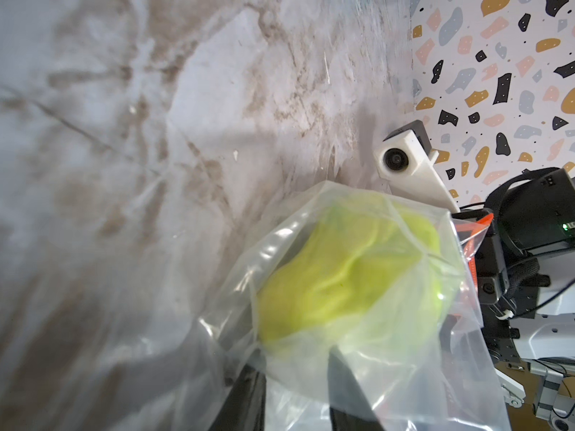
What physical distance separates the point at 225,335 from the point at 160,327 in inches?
0.98

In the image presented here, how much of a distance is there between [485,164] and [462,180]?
0.054 meters

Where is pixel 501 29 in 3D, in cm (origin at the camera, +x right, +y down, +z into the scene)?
(43.5, -35.4, 48.6)

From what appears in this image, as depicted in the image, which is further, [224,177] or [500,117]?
[500,117]

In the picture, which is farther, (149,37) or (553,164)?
(553,164)

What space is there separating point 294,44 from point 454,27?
60.2cm

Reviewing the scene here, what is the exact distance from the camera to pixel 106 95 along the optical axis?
6.3 cm

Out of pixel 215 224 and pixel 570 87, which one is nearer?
pixel 215 224

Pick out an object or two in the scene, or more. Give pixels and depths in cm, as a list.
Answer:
- tabletop (105,185): 6.2 cm

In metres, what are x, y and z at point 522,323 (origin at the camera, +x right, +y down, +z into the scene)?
(0.302, 0.129, 0.293)

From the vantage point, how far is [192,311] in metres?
0.081

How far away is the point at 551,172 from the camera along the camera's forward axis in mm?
204

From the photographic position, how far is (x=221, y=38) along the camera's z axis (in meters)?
0.094

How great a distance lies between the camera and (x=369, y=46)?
253mm

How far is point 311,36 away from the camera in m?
0.151

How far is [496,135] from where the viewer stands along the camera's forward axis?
533 mm

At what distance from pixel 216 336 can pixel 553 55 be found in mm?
738

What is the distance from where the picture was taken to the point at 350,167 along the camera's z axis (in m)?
0.205
